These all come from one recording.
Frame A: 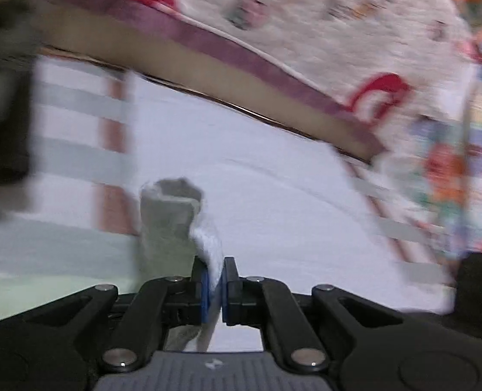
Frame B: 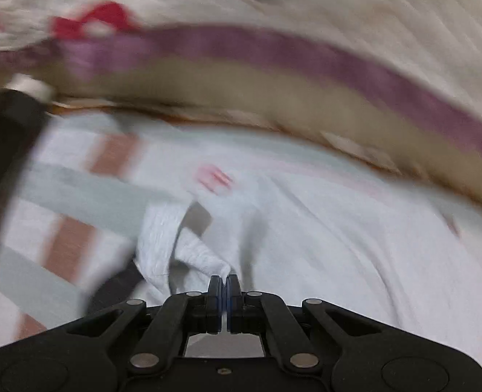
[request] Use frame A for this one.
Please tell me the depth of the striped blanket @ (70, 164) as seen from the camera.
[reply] 341mm
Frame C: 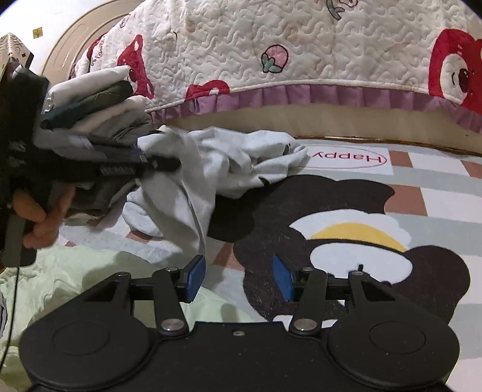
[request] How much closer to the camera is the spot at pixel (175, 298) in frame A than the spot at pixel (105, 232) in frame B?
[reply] 170mm
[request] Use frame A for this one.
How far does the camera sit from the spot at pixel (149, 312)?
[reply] 81mm
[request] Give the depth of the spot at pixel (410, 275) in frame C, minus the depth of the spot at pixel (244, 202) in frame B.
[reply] -97mm
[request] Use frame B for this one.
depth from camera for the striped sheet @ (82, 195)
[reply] 293mm
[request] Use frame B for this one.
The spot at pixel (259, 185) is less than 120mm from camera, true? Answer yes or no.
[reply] no
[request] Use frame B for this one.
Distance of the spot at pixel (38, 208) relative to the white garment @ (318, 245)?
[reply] 346mm
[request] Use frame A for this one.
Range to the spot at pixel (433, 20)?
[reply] 646mm
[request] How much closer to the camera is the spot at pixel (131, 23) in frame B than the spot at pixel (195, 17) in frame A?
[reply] 311mm
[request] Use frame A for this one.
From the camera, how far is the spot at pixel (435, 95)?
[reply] 803mm
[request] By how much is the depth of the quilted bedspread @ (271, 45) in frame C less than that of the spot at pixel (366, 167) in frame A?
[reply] 535mm
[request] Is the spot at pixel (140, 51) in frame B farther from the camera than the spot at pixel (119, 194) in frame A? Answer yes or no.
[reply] no
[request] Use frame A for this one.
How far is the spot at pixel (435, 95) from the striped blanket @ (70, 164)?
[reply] 948mm
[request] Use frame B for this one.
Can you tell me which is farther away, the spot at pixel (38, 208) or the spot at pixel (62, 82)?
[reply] the spot at pixel (62, 82)
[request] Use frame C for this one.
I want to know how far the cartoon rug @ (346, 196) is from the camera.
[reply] 312mm
